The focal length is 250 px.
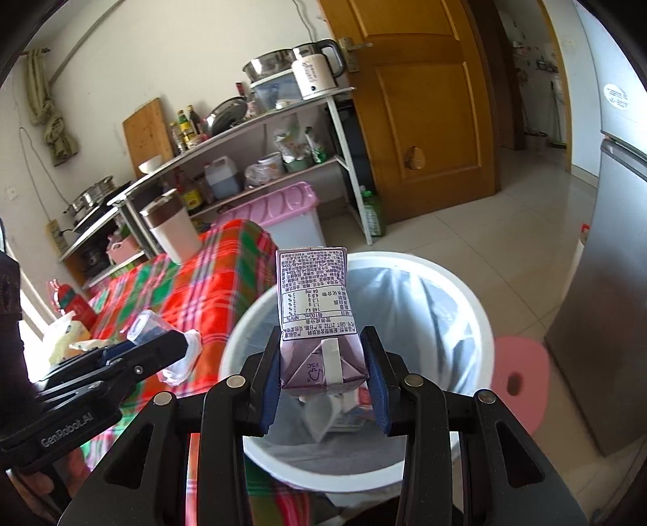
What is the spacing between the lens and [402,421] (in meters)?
0.064

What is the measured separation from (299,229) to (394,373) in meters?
0.959

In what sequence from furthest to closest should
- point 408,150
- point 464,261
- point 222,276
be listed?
1. point 408,150
2. point 464,261
3. point 222,276

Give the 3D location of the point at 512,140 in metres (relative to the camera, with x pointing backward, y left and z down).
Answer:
(-1.638, -1.869, -1.295)

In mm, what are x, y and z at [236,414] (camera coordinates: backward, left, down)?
(-66, 27, 44)

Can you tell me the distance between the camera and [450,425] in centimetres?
6.2

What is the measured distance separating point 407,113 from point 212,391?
1235 mm

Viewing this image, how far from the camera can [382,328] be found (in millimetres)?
298

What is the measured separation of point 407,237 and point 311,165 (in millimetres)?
592

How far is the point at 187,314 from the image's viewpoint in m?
0.302

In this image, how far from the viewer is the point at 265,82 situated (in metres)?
0.857

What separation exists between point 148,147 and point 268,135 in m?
0.724

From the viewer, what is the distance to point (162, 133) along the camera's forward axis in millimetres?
1015

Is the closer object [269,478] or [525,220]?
[269,478]

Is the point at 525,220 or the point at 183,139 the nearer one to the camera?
the point at 525,220

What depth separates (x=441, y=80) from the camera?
819 millimetres

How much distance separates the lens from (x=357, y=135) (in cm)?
104.2

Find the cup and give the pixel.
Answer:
(150, 324)

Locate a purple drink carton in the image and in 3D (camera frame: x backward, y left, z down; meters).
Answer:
(316, 308), at (-0.107, 0.002, 0.015)
